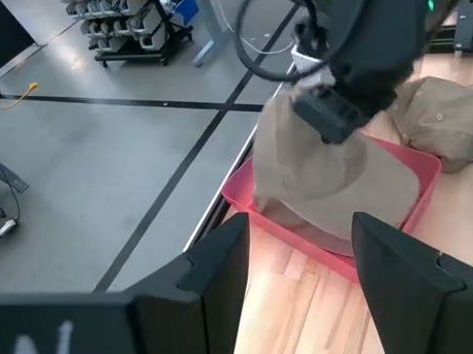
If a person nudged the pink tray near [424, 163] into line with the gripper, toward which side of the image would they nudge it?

left

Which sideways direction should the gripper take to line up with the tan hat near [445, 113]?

right

